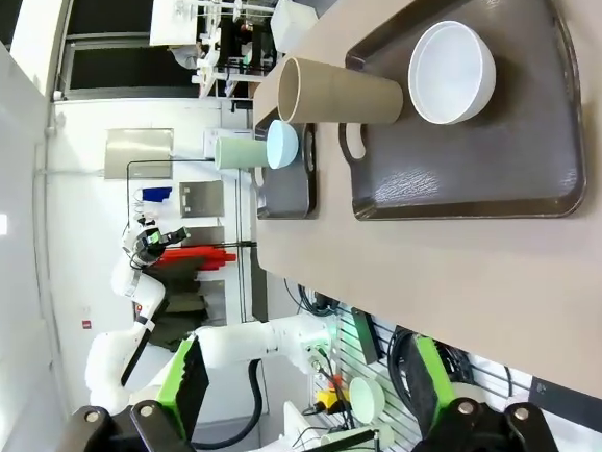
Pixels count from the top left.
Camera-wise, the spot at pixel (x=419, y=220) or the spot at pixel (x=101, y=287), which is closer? spot at pixel (x=419, y=220)
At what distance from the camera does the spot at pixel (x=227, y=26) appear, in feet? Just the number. 9.4
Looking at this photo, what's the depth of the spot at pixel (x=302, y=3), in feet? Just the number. 9.5
